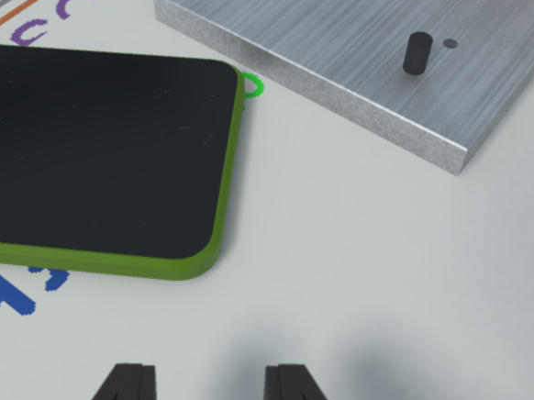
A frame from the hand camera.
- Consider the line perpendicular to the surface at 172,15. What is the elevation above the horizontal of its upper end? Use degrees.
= 0
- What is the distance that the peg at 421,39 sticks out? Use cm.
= 1
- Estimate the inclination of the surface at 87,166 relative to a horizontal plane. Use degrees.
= 0
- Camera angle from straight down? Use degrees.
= 37
